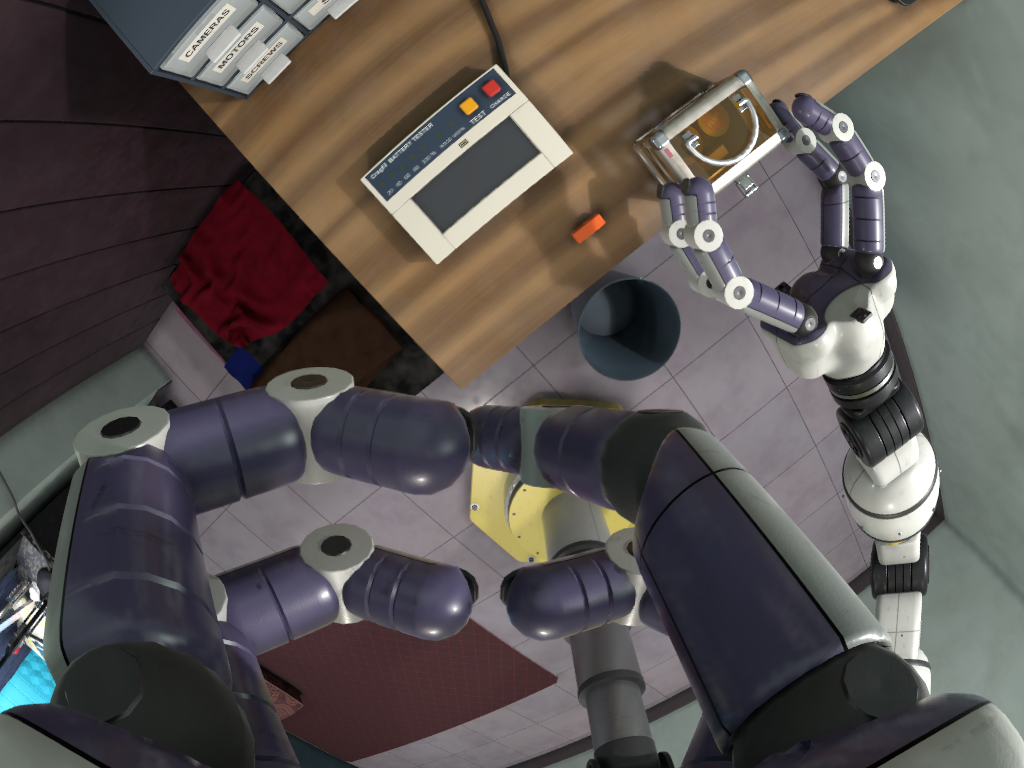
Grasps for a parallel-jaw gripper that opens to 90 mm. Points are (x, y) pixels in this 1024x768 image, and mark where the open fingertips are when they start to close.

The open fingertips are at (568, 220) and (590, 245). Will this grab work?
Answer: Yes

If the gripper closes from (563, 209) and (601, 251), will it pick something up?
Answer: Yes

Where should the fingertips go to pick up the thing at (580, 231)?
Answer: [[576, 213], [597, 240]]

